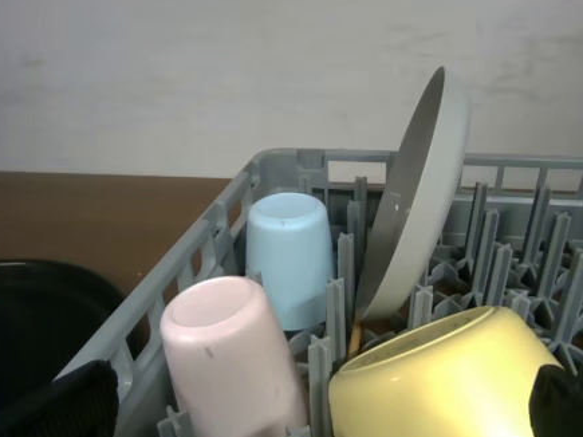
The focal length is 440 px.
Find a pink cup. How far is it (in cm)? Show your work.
Pixel: (235, 378)
Edges: (176, 393), (288, 351)
Apparent size = sqrt((288 - 176)**2 + (393 - 351)**2) = 120 px
Physical size ~ 6.1 cm
Distance = focal length * physical size / apparent size = 440 * 6.1 / 120 = 22.4 cm
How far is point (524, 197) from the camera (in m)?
0.42
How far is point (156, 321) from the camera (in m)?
0.26
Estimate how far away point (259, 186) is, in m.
0.43
